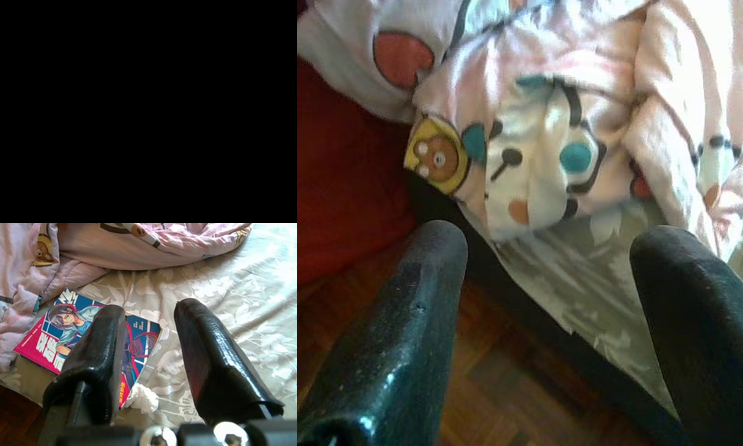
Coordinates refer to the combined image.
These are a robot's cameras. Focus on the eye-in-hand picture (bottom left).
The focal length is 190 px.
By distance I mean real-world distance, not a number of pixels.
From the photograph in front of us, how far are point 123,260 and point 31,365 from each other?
0.255 meters

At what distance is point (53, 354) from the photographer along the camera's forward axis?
29.9 cm

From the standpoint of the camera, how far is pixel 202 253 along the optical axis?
15.33 inches

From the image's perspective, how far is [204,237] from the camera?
0.381 m

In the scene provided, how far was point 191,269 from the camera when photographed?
0.410 m

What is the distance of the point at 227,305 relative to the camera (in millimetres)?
362

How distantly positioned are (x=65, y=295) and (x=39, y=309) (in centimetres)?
5.6

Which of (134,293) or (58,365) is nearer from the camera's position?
(58,365)

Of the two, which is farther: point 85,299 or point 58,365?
point 85,299

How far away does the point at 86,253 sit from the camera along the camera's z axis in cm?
37.0

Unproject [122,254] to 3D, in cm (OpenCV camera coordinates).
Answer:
(-5.1, -15.5, 37.1)

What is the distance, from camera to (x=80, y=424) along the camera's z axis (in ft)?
0.201

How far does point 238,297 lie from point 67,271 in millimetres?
341

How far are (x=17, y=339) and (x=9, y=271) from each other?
0.124 meters

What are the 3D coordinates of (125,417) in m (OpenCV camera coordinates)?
(-0.033, 0.123, 0.272)

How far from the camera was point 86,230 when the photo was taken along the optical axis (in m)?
0.362

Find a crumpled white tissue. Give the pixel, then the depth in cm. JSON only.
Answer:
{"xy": [142, 397], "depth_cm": 25.0}

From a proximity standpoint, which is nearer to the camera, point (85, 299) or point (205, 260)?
point (85, 299)
